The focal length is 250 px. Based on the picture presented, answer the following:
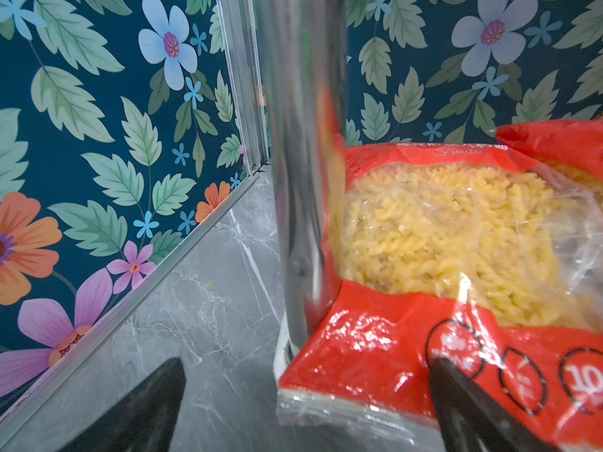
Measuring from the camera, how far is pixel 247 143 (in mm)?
490

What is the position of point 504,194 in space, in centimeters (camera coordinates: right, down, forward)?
(12.6, -1.8, 15.2)

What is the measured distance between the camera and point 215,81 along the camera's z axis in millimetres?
403

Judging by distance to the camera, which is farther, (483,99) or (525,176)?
(483,99)

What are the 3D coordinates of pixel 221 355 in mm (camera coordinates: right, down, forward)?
(-63, 95, 199)

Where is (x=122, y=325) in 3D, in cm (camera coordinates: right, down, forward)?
(-15.6, 8.1, 22.4)

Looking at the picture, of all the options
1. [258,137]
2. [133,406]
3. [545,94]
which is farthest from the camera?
[258,137]

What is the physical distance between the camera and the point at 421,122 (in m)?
0.394

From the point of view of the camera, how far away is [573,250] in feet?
0.408

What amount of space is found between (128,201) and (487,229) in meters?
0.347

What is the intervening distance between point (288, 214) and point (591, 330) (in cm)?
12.7

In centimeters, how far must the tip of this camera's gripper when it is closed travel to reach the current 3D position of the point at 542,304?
10.5

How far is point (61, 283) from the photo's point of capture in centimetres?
24.8

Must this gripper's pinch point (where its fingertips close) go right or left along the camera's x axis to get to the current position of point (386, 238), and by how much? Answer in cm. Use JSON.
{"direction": "right", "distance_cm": 3.9}

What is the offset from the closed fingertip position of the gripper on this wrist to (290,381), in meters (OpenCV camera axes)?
(-0.006, -0.002, -0.007)

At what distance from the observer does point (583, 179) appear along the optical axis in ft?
0.445

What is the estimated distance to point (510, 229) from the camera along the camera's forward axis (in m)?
0.138

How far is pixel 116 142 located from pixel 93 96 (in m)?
0.043

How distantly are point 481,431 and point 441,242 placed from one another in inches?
2.80

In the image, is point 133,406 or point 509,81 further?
point 509,81

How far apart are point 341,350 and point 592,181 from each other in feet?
0.541

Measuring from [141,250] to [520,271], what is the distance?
37.0cm

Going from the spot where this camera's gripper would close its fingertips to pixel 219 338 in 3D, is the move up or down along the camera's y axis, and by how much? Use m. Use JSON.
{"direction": "down", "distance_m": 0.035}

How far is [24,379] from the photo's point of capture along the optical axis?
0.756 feet

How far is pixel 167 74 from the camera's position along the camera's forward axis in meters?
0.323

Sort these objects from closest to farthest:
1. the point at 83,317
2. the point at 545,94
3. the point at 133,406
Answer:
the point at 133,406, the point at 83,317, the point at 545,94

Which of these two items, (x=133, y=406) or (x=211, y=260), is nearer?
(x=133, y=406)
